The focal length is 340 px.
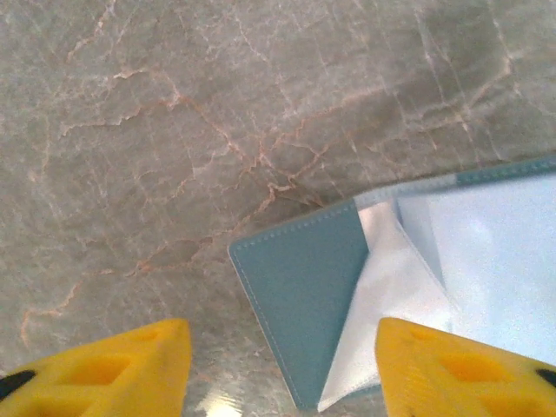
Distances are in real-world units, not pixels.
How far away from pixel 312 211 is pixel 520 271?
0.288ft

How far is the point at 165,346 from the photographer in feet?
0.249

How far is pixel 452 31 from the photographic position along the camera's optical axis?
11.5 centimetres

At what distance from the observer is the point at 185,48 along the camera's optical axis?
0.514 ft

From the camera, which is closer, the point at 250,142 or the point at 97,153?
the point at 250,142

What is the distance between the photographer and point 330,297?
15.1cm

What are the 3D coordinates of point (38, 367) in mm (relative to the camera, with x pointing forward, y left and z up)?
(65, 47, -31)

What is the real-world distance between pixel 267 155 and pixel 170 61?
0.213 feet

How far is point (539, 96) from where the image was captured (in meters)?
0.113

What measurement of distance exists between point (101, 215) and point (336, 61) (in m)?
0.186

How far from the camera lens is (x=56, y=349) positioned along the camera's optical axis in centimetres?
35.4

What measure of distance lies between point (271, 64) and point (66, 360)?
12.5 cm

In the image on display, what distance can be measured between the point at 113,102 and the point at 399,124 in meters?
0.152

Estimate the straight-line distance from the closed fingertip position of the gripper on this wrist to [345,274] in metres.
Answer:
0.063

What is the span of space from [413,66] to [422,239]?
0.068 m

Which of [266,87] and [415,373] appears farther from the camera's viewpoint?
[266,87]

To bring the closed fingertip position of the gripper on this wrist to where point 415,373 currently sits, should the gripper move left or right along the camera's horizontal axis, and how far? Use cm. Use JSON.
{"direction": "right", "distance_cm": 2.7}

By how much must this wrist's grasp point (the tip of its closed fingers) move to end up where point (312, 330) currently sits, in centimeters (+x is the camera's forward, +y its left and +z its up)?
(6.3, -1.4, -2.2)

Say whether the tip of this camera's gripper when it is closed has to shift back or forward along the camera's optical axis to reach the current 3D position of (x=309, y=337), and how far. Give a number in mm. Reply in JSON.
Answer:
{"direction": "forward", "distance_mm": 64}

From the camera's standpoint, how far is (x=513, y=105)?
11.7cm

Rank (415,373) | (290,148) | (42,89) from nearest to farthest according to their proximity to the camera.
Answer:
1. (415,373)
2. (290,148)
3. (42,89)

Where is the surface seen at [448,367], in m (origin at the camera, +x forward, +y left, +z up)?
(0.071, -0.035, -0.034)

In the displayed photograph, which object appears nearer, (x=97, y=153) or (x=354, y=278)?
(x=354, y=278)

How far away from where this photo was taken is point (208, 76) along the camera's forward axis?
0.158m

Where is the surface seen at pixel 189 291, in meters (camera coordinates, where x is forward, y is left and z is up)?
(0.227, 0.061, -0.057)

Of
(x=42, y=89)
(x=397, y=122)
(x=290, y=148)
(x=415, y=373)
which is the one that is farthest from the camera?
(x=42, y=89)

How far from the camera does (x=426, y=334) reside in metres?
0.079
